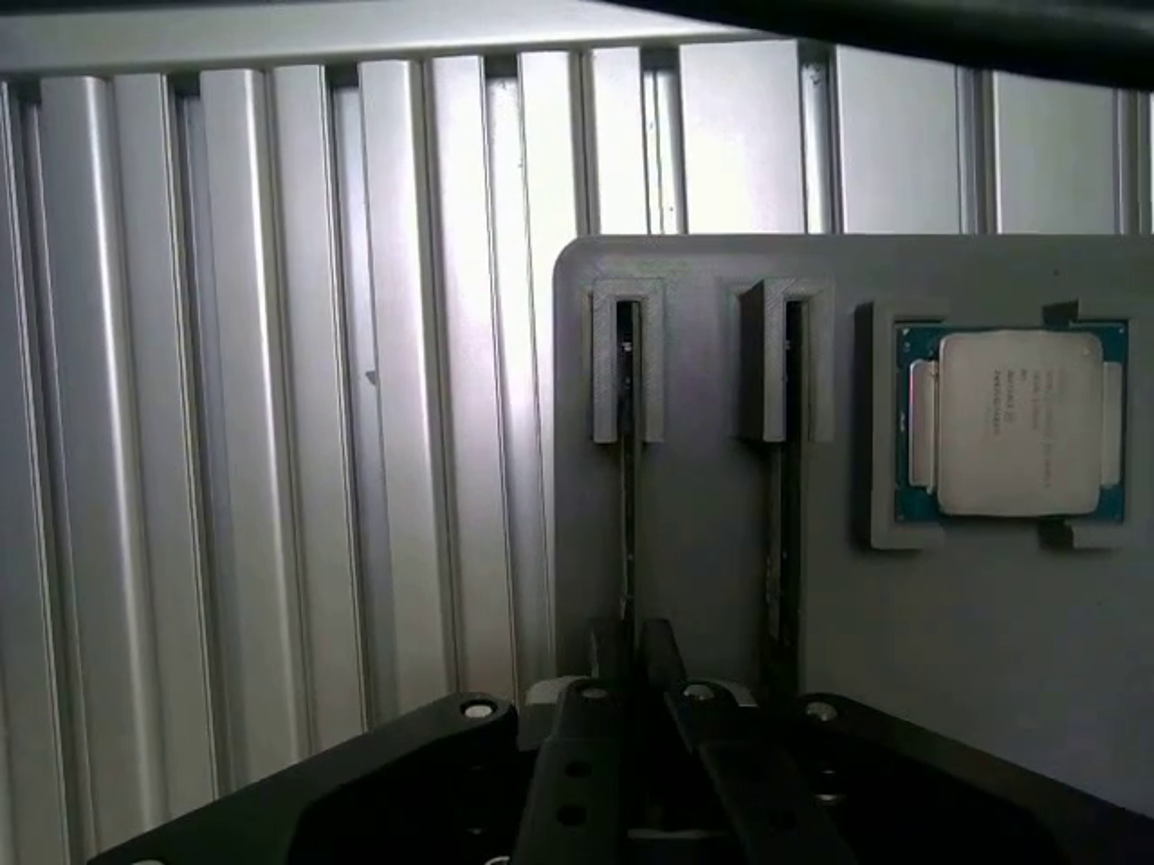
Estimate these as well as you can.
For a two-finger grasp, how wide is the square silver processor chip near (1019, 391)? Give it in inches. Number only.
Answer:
1.5
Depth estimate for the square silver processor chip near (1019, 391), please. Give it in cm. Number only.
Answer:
15.9
